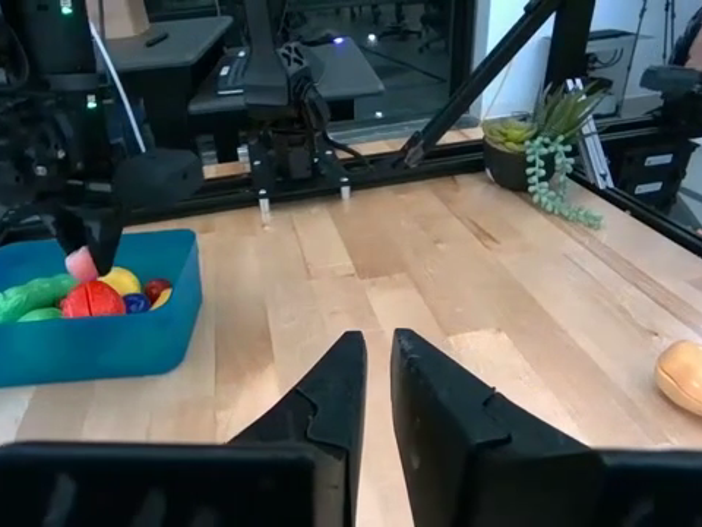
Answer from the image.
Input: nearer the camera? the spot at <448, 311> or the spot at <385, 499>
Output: The spot at <385, 499>
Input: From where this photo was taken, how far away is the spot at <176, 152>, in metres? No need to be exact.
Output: 0.35 m
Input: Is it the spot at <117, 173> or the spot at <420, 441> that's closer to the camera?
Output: The spot at <420, 441>
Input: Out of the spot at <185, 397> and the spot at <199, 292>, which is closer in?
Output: The spot at <185, 397>
